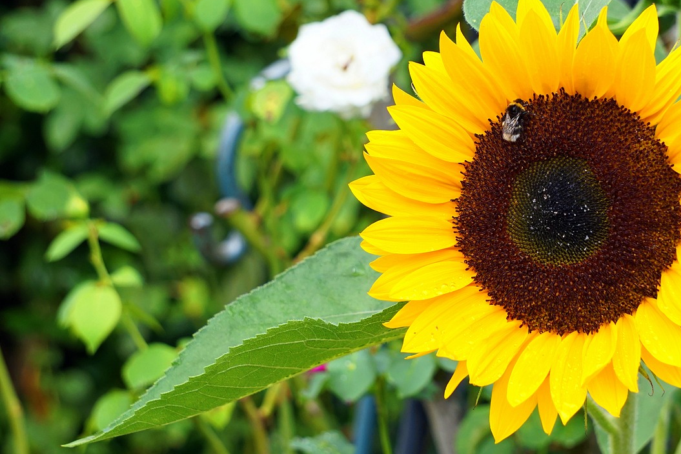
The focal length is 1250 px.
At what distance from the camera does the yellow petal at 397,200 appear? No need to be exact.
approx. 45cm
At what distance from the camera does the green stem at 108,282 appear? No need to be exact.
approx. 67cm
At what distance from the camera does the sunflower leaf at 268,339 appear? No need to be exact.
approx. 42cm
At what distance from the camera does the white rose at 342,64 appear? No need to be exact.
approx. 67cm
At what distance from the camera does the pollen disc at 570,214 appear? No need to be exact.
approx. 47cm
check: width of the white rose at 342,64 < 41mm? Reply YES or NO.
NO
